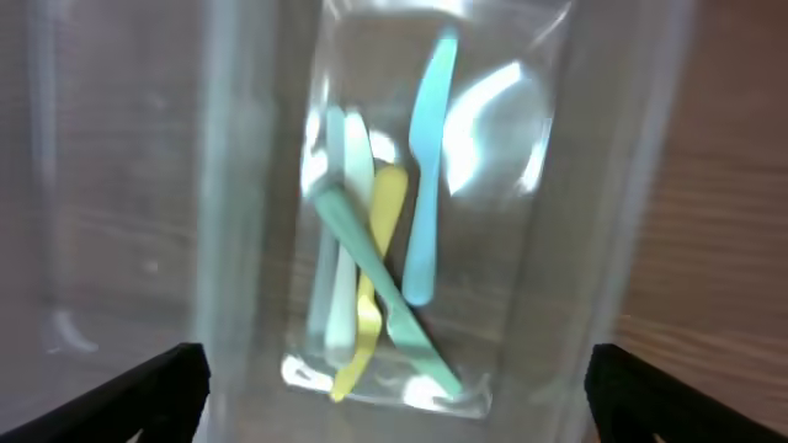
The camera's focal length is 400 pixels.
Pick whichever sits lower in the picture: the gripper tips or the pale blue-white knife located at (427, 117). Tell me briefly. The gripper tips are lower in the picture.
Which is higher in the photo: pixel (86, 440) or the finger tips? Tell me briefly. The finger tips are higher in the photo.
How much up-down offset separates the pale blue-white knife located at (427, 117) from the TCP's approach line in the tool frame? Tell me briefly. 2.4 centimeters up in the wrist view.
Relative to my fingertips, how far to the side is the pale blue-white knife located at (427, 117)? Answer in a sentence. I'd say 2.3 centimeters to the right.
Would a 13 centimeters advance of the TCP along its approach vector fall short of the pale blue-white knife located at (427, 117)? Yes
